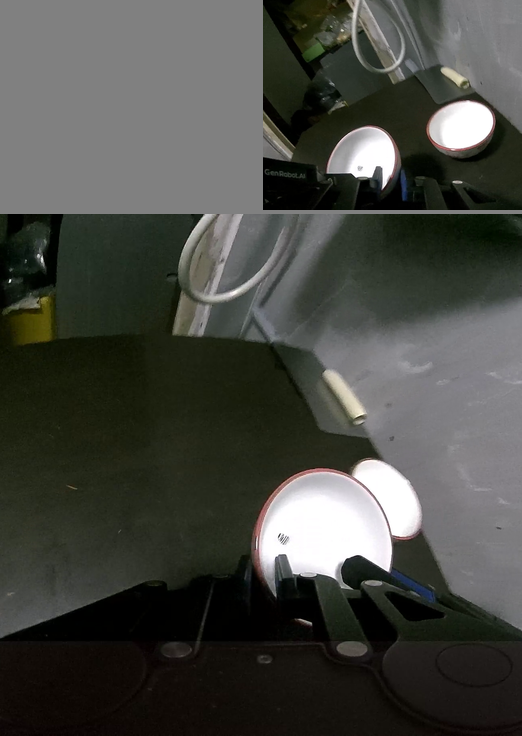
- How much farther off is the spot at pixel (354, 97) than the spot at pixel (467, 39)? I need it in cm.
- About 92.5 centimetres.
- For this photo, is the spot at pixel (414, 31) or the table at (504, 177) closer to the camera?
- The table at (504, 177).
- Please report the distance between the lens and the spot at pixel (263, 48). I need it in cm.
- About 130.7 centimetres.
- Camera-to-spot at pixel (485, 95) range? I need it in cm.
- About 26.2 centimetres.
- i need the depth for the spot at pixel (283, 152)
I need it in cm.
- About 81.9 centimetres.
- depth of the spot at pixel (479, 169)
I need it in cm.
- About 17.1 centimetres.
- The table at (504, 177) is how far from the spot at pixel (479, 169)? I need it in cm.
- About 3.4 centimetres.
- Could you tell me how far apart the spot at pixel (414, 31) and the spot at pixel (283, 152) really are? I need it in cm.
- About 91.1 centimetres.
